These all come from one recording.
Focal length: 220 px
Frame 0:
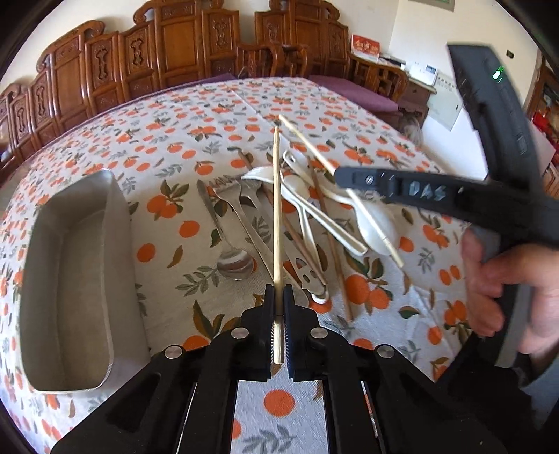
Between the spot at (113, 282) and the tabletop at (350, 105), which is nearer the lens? spot at (113, 282)
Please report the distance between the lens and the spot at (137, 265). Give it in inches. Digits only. 6.5
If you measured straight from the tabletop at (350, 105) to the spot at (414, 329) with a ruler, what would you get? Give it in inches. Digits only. 21.0
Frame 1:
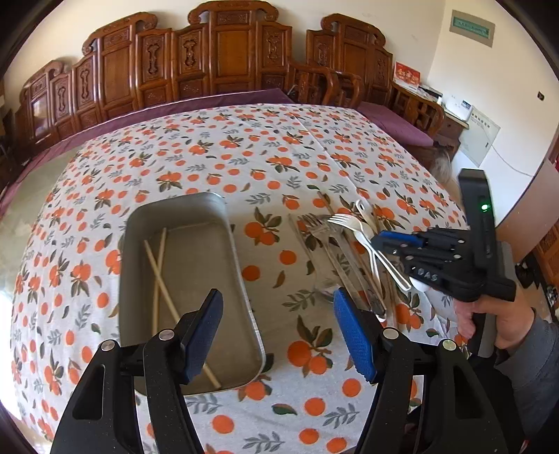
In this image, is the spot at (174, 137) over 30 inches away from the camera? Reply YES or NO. NO.
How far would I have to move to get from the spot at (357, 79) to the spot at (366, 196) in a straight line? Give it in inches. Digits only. 27.2
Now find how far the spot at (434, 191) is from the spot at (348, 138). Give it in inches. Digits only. 10.1
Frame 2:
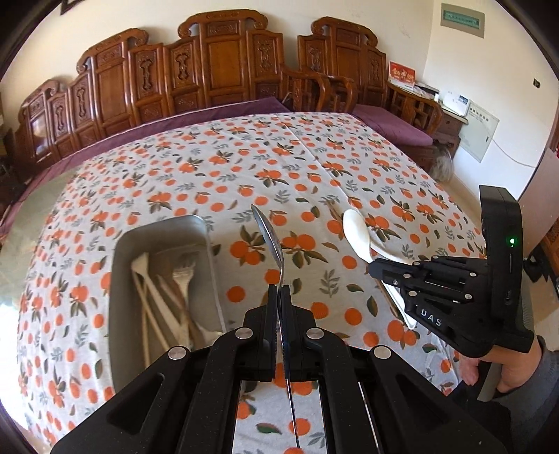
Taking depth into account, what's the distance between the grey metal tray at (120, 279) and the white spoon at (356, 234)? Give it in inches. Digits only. 10.8
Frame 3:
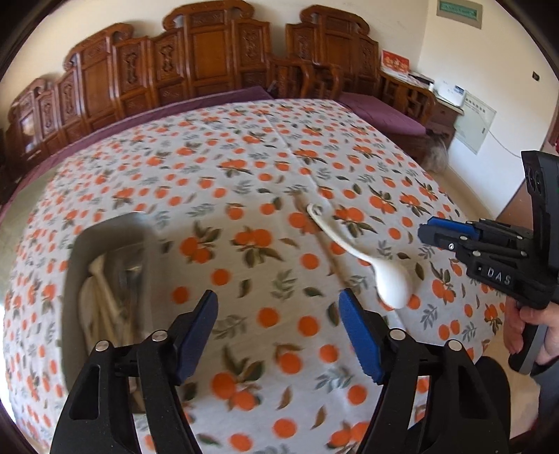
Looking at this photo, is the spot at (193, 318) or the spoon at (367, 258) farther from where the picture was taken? spoon at (367, 258)
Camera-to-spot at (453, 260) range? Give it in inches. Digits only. 9.9
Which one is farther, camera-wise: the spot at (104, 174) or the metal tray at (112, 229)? spot at (104, 174)
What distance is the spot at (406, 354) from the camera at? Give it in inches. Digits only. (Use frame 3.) 2.4
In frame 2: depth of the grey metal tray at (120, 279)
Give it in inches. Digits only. 7.7
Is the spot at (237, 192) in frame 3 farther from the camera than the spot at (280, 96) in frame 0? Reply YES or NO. NO.
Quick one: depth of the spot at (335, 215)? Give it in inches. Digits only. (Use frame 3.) 11.4
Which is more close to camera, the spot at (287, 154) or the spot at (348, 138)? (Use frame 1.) spot at (287, 154)
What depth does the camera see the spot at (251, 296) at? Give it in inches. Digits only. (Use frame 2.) 9.3
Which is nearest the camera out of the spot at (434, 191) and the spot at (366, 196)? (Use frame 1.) spot at (366, 196)
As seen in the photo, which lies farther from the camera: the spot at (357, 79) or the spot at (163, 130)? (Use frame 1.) spot at (357, 79)
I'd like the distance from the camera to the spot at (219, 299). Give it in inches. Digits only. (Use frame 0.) 6.2
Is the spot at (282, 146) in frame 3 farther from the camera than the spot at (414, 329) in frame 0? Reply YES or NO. YES.
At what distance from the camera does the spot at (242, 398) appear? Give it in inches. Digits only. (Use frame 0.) 4.6
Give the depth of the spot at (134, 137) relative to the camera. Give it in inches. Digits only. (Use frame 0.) 11.9
